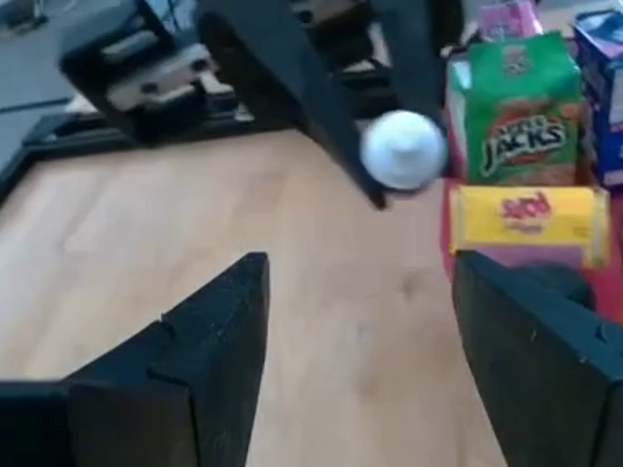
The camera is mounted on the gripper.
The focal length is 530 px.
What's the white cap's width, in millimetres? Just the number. 20
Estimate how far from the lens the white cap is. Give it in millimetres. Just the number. 122
